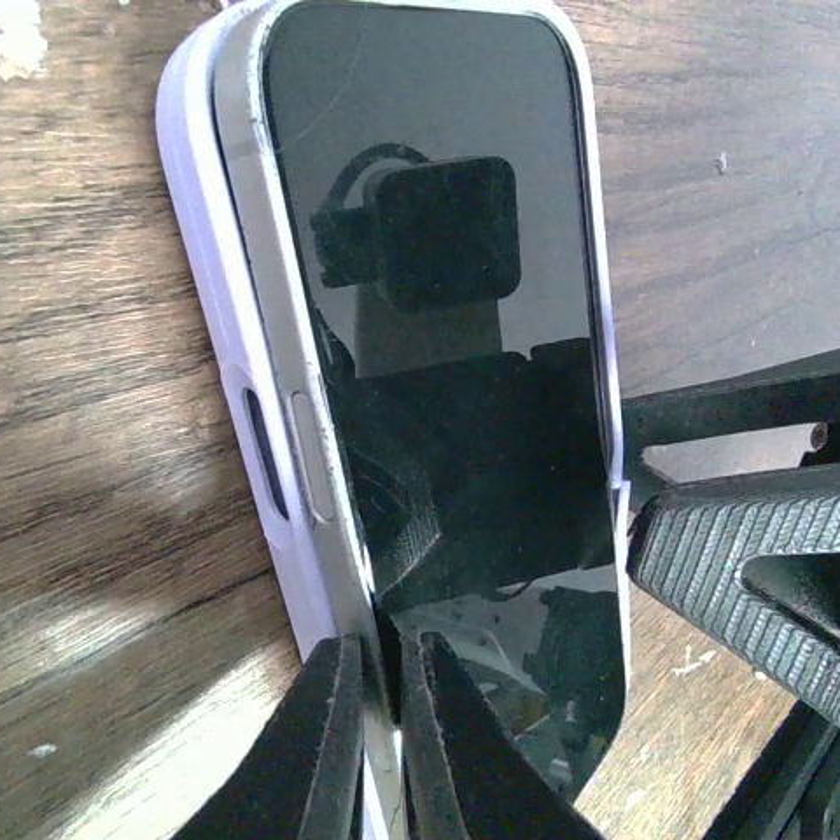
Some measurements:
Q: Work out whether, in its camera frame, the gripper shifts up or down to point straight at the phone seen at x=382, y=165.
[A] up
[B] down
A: A
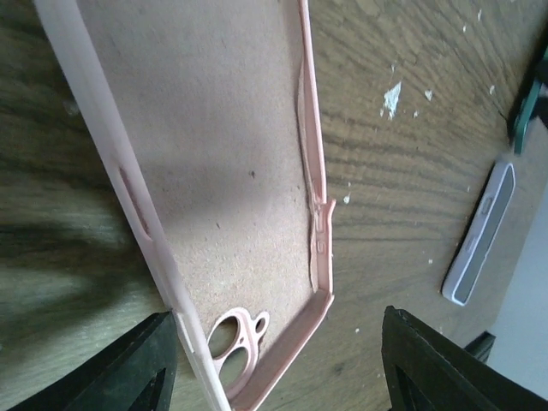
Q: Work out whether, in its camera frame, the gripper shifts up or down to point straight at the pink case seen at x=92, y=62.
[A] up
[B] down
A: A
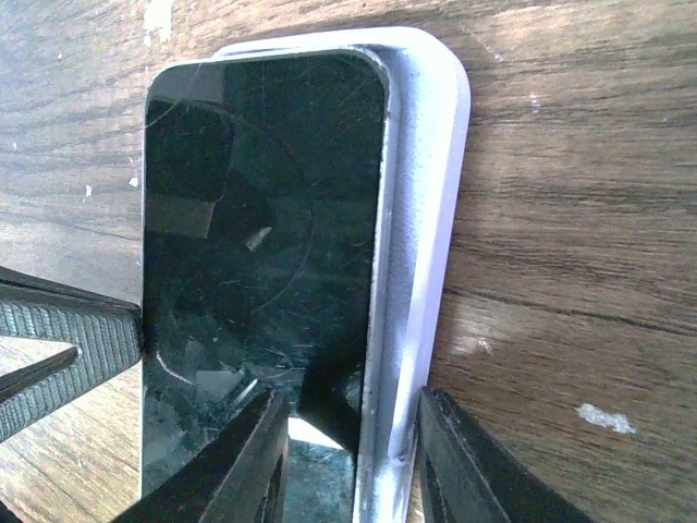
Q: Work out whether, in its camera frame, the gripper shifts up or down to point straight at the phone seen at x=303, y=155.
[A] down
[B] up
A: B
